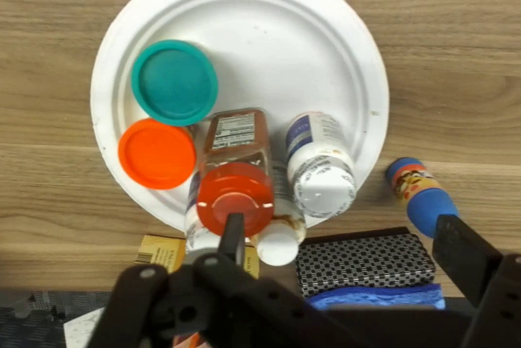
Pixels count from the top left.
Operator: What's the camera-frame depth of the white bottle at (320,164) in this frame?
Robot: 9 inches.
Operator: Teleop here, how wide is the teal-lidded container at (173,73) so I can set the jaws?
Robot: 2 inches.
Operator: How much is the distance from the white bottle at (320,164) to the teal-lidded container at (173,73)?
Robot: 4 inches.
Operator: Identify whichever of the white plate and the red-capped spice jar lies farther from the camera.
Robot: The white plate.
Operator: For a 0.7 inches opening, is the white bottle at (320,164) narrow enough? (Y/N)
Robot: N.
